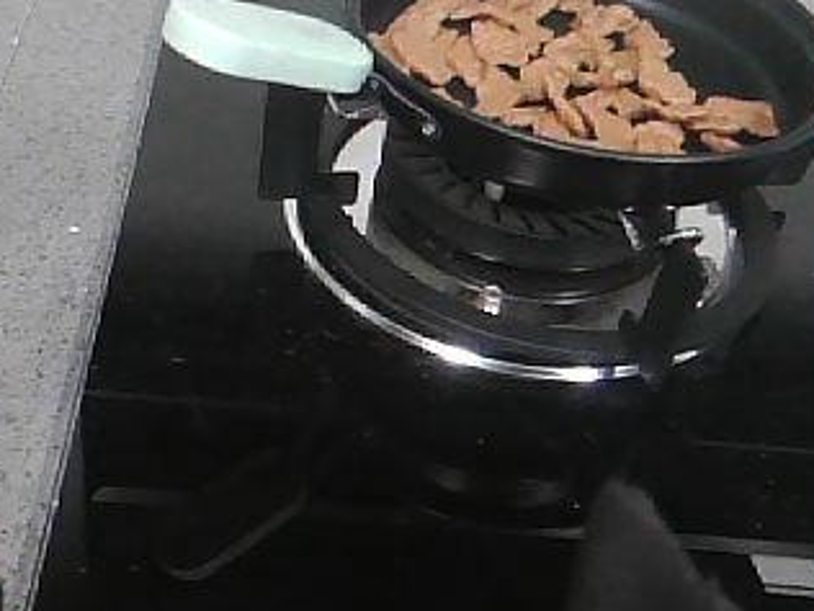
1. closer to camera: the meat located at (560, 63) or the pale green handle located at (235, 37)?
pale green handle
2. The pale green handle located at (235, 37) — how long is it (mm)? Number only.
61
